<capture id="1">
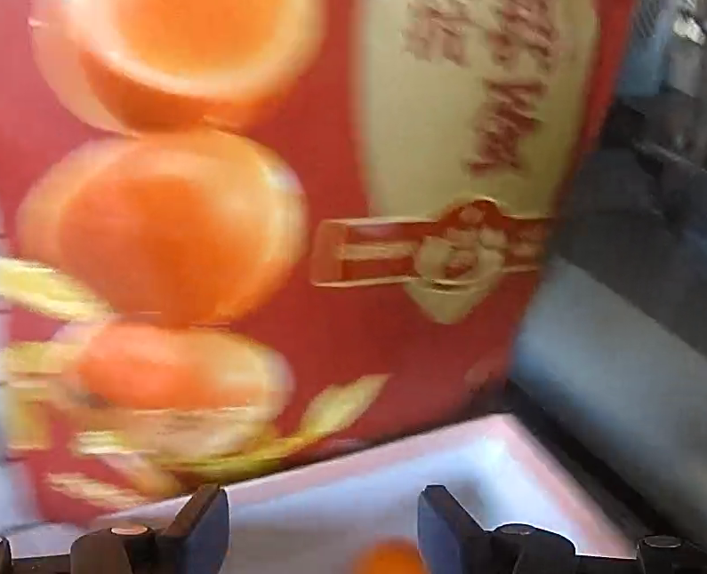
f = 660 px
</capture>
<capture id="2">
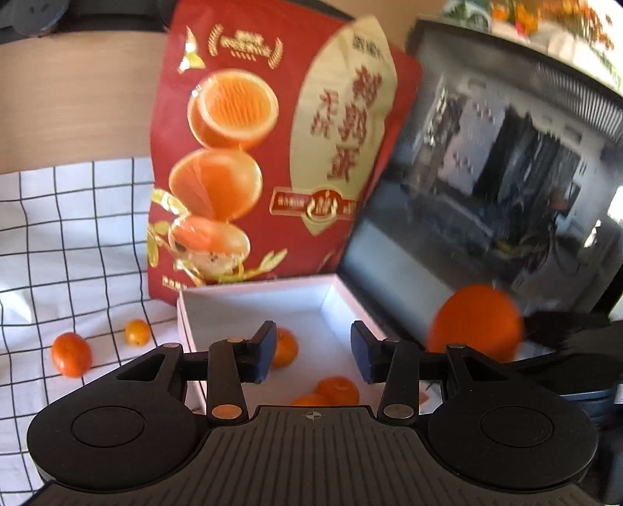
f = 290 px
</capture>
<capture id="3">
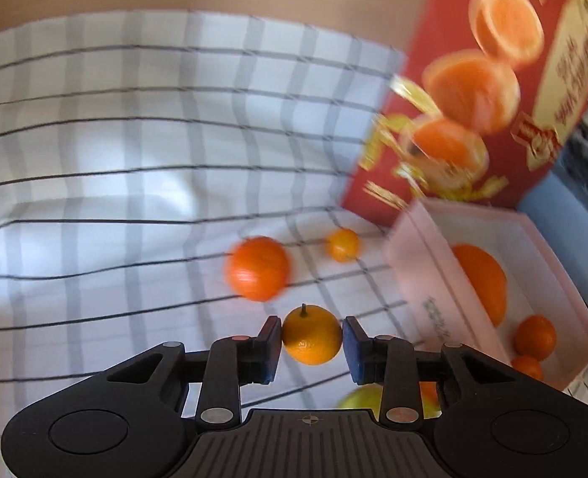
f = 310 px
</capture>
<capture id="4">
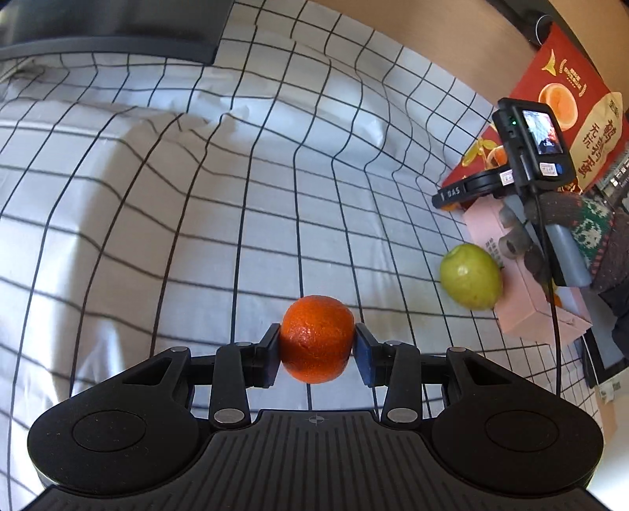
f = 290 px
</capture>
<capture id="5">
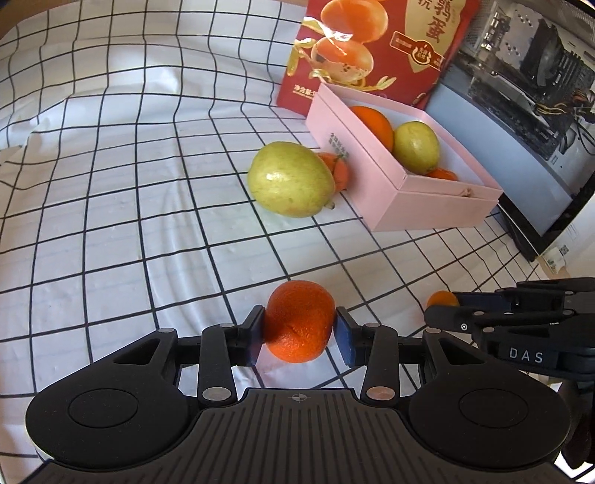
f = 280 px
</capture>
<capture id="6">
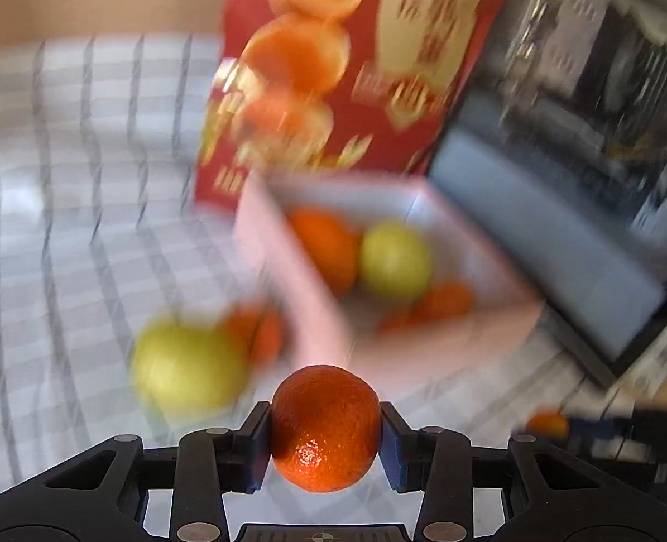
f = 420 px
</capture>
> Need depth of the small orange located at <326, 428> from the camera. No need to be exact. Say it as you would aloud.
one hundred twenty millimetres
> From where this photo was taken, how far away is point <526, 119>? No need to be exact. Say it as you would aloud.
four hundred fifty-eight millimetres
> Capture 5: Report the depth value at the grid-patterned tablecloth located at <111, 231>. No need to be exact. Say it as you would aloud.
one hundred seventy-nine millimetres
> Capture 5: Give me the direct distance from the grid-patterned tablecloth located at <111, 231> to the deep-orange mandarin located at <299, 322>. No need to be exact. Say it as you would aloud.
one hundred sixty millimetres
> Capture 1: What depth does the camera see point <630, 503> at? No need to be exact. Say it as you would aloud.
three hundred forty-three millimetres
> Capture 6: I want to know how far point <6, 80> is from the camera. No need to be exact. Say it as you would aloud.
two hundred fifty-nine millimetres
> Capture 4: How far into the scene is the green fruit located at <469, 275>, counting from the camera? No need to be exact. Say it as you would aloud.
two hundred forty-one millimetres
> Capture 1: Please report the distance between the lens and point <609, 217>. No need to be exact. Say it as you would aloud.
four hundred millimetres
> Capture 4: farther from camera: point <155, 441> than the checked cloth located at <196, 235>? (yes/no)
no
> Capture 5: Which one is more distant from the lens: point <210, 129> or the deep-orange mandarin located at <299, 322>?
point <210, 129>
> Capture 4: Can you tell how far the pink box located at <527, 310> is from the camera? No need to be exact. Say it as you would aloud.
two hundred fifty-eight millimetres
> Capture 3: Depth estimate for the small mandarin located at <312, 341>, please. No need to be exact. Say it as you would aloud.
one hundred twenty-four millimetres
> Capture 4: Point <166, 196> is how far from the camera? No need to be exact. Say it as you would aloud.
two hundred one millimetres
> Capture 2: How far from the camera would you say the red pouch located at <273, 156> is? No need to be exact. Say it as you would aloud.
two hundred fifty-seven millimetres
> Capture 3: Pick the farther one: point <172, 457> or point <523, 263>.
point <523, 263>
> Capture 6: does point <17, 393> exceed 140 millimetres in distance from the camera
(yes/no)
yes
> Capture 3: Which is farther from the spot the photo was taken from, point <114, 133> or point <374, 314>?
point <374, 314>
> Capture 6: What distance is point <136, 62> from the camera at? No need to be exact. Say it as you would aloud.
three hundred twenty-nine millimetres
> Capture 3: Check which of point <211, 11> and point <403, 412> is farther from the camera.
point <211, 11>
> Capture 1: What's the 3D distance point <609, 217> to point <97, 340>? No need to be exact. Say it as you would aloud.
three hundred thirteen millimetres
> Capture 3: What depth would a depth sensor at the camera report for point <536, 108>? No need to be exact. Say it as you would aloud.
two hundred fourteen millimetres
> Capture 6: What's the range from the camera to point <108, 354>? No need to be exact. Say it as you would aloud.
two hundred forty-eight millimetres
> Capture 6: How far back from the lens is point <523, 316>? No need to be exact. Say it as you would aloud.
three hundred twelve millimetres
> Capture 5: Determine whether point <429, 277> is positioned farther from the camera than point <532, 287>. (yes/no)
yes
